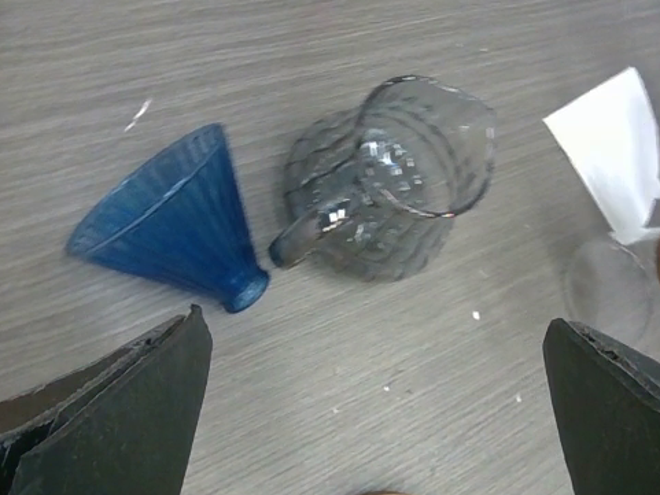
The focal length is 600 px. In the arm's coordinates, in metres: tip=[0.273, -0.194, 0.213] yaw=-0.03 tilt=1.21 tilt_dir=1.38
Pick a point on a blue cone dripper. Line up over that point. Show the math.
Blue cone dripper: at (173, 221)
Going straight down, the gripper lands at: (242, 390)
Gap right in the image ≈ -0.047 m
Gap up in the image ≈ 0.069 m
Image right, in the arm's axes = (cos(yaw), sin(yaw)) = (cos(-0.03), sin(-0.03)) = (1.000, -0.030)
Image up, in the arm's axes = (-sin(yaw), cos(yaw)) = (0.030, 1.000)
Move = gap right × image right + gap up × image up = -0.047 × (1.000, -0.030) + 0.069 × (0.030, 1.000) = (-0.045, 0.070) m
New position = tip + move = (0.273, -0.194) + (-0.045, 0.070) = (0.228, -0.124) m
Length of the move = √((-0.045)² + 0.070²) = 0.083 m
Lined up already (within 0.02 m)? 0.083 ≥ 0.02, so no
